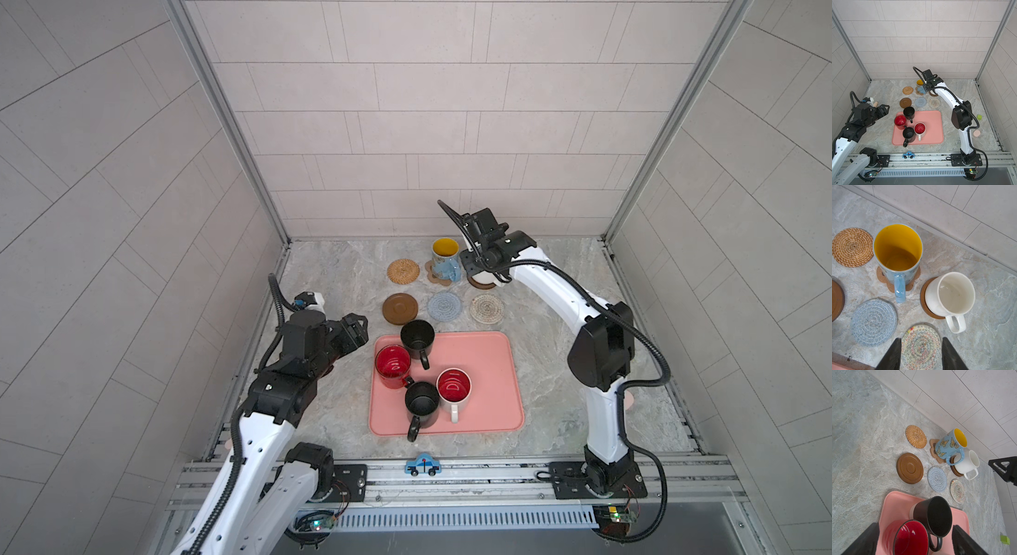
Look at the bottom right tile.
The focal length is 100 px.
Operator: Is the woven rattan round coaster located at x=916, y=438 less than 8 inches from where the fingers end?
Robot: no
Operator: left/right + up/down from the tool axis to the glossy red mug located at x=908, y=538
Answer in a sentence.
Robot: The end effector points straight at the glossy red mug located at x=908, y=538 after shifting 0.7 inches left and 8.2 inches down.
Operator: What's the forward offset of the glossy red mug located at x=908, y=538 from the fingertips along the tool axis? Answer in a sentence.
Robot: Depth-wise, along the approach, the glossy red mug located at x=908, y=538 lies in front of the fingers by 4.6 inches.
